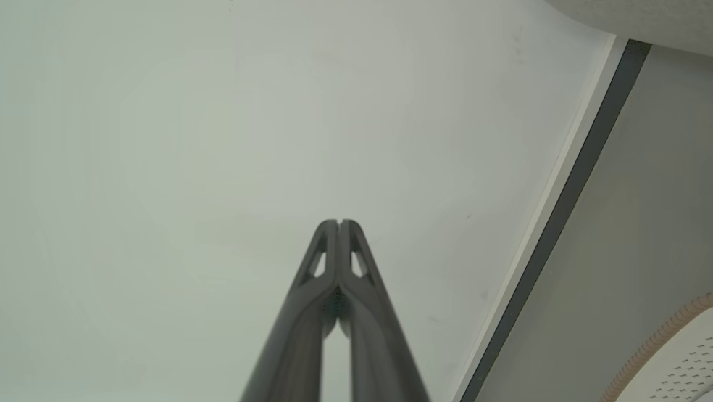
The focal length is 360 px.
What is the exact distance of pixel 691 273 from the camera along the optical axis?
45.2 centimetres

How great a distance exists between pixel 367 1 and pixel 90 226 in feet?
1.921

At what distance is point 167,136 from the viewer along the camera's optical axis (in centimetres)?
53.1

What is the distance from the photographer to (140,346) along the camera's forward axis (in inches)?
29.42

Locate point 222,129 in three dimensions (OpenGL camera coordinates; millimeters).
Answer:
(-208, 109, -533)

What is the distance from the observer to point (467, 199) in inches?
25.00

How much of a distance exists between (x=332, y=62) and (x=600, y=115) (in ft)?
1.418

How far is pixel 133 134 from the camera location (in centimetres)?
52.4

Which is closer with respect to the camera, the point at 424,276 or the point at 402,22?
the point at 402,22

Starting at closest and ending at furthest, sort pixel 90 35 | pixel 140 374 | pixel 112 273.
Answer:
pixel 90 35, pixel 112 273, pixel 140 374

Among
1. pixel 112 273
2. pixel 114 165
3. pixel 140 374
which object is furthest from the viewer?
pixel 140 374

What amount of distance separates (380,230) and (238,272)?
0.942 feet

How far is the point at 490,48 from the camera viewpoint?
1.691 ft

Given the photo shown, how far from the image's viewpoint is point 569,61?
53.5cm

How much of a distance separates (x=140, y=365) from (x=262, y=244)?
466 mm

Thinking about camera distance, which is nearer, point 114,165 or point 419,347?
point 114,165

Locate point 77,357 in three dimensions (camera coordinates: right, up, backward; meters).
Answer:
(-0.635, -0.355, -0.746)

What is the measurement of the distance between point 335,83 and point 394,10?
0.124 meters

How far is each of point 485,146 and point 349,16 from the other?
294 millimetres

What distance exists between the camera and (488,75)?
21.00 inches

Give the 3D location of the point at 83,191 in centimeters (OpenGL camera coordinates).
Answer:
(-45.6, 1.7, -56.0)

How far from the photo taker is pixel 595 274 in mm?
605
